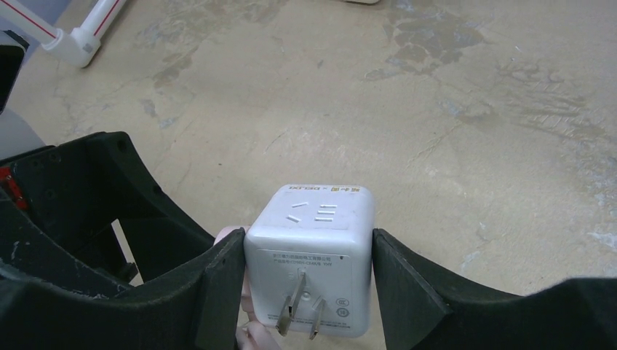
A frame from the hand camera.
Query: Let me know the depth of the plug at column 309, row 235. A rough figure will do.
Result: 5 in
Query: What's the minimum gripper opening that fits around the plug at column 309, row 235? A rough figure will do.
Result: 2 in
